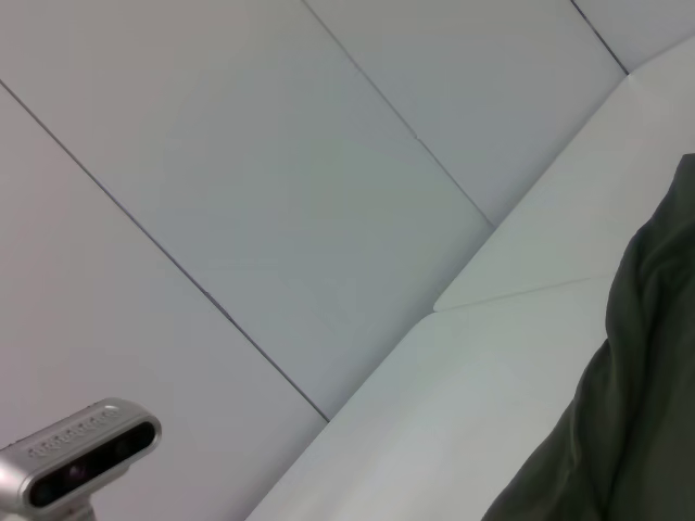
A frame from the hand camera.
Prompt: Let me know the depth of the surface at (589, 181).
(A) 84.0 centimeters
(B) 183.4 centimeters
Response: A

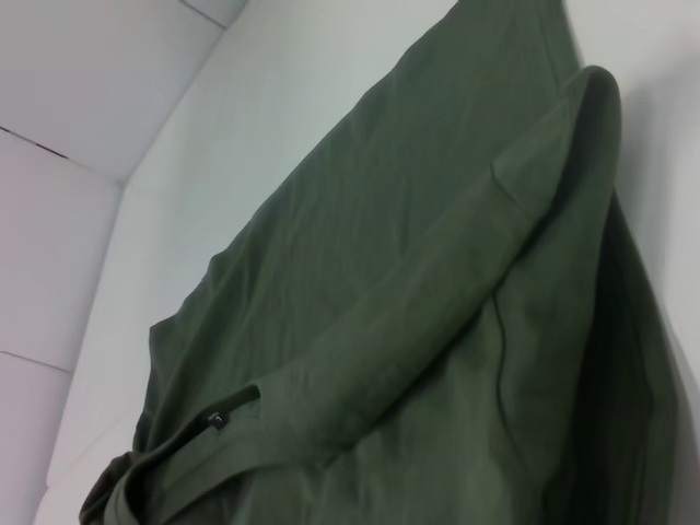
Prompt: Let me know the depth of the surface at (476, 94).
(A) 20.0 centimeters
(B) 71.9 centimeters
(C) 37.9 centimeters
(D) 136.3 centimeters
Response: C

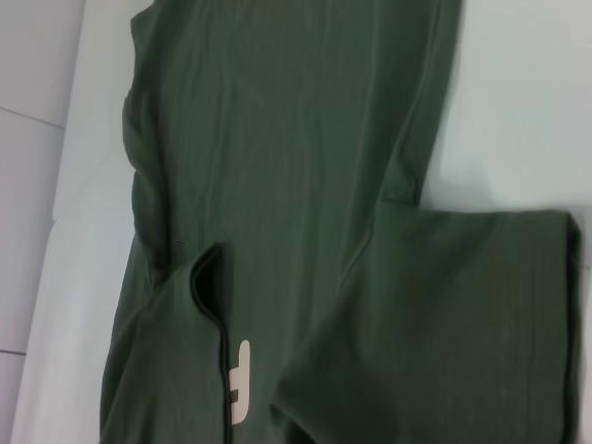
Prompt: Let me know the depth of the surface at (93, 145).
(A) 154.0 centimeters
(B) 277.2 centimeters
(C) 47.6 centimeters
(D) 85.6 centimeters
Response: D

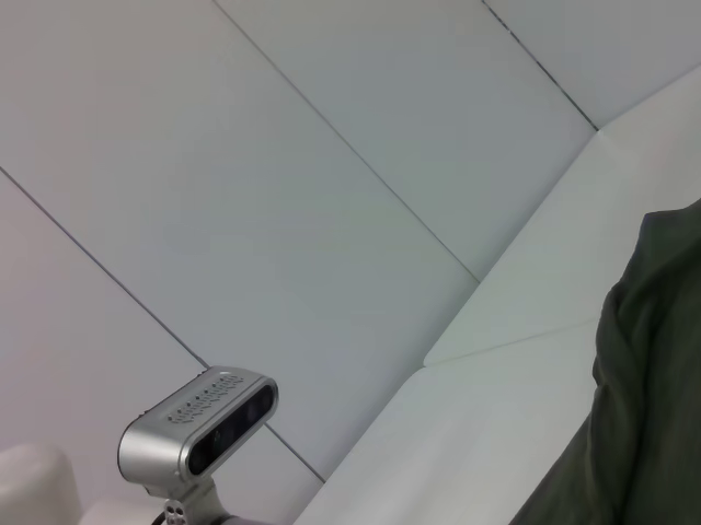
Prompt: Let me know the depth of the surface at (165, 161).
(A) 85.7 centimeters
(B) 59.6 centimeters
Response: A

